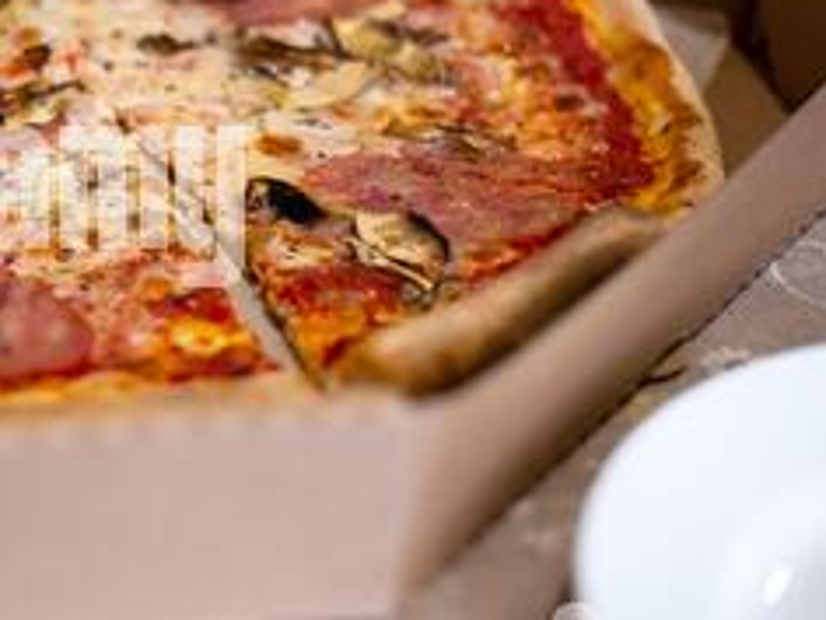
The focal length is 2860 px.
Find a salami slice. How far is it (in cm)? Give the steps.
Pixel: (463, 197)
Edge pixels: (309, 176), (579, 211)
Size in the image = √((579 − 309)² + (211 − 176)²) = 272 px
Real size ≈ 6.0 cm
Depth = focal length × real size / size in the image = 2860 × 6.0 / 272 = 63.1 cm
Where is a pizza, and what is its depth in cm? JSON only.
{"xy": [54, 124], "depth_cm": 66.7}
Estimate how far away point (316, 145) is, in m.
0.66
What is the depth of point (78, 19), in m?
0.72
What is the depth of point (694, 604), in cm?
49.7
